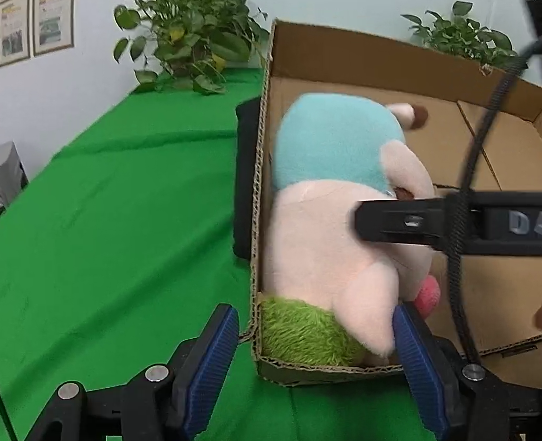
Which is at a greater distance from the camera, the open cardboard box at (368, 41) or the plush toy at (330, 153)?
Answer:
the open cardboard box
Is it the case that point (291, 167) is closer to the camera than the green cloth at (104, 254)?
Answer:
yes
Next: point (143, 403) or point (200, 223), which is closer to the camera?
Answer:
point (143, 403)
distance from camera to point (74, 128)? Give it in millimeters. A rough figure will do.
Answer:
about 1210 millimetres
